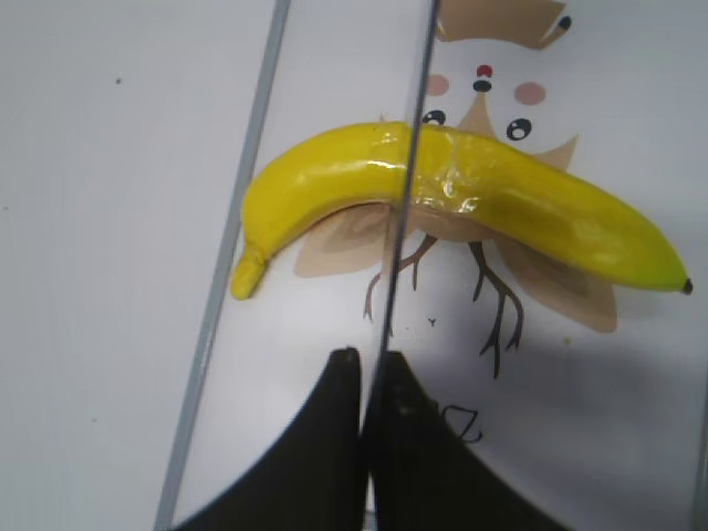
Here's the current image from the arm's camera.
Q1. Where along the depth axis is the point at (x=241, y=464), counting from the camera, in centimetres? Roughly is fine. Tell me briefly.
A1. In this image, the depth of the point at (x=241, y=464) is roughly 23 centimetres.

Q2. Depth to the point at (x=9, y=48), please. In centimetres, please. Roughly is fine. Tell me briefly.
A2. The camera sees the point at (x=9, y=48) at a depth of 27 centimetres.

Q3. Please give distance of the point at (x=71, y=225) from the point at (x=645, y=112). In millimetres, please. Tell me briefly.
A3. The distance separating the point at (x=71, y=225) and the point at (x=645, y=112) is roughly 254 millimetres.

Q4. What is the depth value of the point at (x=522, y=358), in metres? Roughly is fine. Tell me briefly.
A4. In camera coordinates, the point at (x=522, y=358) has a depth of 0.21 metres.

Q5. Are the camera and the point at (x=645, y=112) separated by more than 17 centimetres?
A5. yes

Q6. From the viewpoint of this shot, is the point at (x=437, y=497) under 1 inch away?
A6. no

